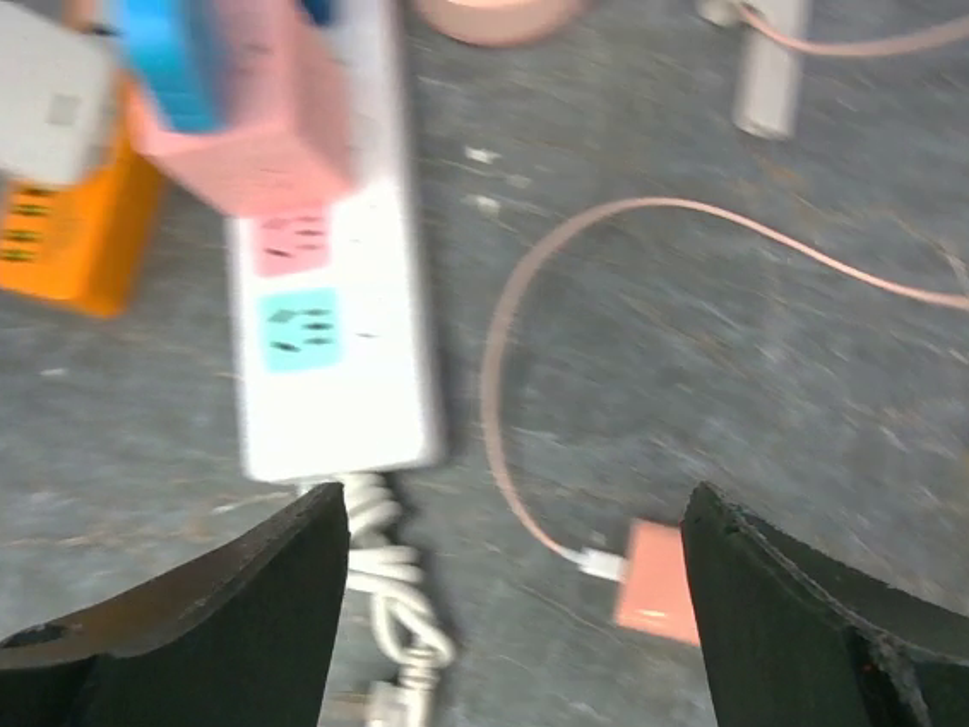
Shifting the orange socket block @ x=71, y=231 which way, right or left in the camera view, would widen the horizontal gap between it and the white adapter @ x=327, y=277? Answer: left
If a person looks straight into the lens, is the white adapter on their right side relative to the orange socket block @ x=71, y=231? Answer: no
